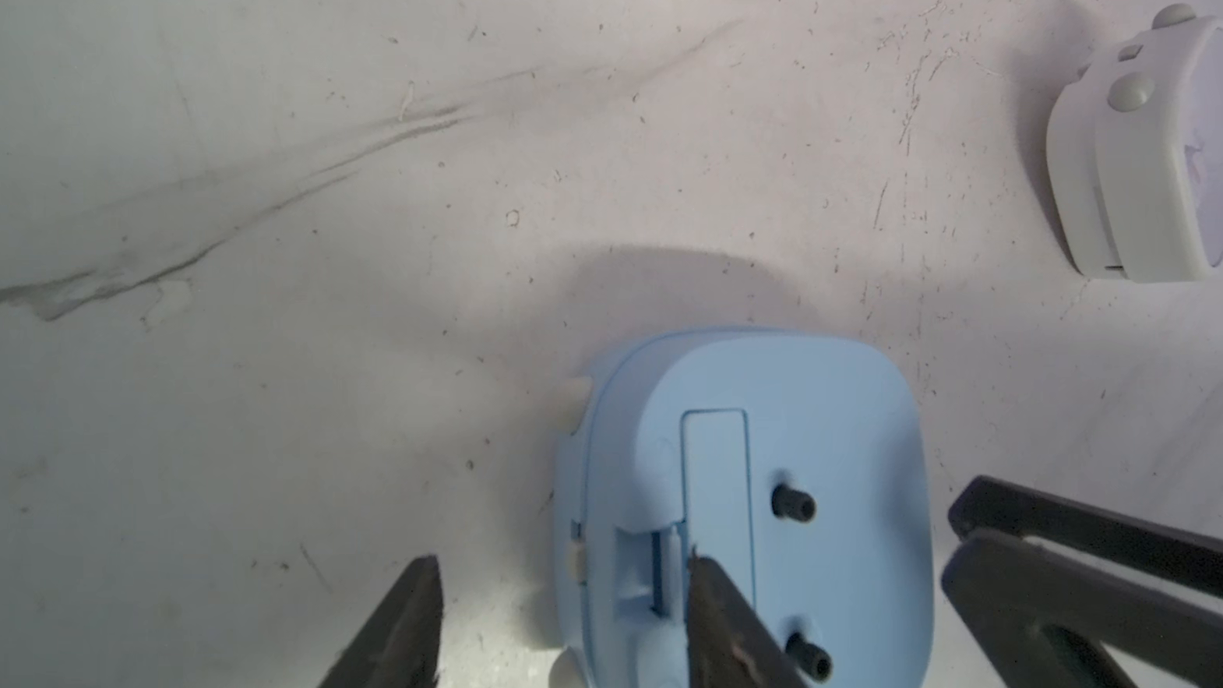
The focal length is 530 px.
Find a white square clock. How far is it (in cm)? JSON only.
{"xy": [1147, 153], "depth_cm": 19.9}
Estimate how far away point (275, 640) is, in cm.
10.9
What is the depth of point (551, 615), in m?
0.133
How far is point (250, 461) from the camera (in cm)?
11.0
